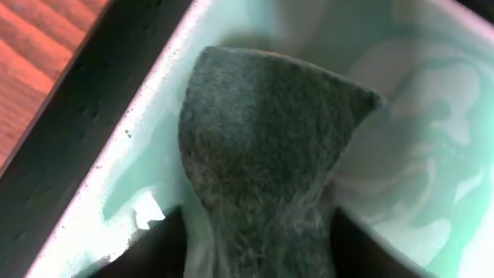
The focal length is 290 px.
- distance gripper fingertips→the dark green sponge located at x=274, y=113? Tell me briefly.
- Straight-line range from the fingertips to the dark green sponge located at x=274, y=113: 3.7 centimeters.
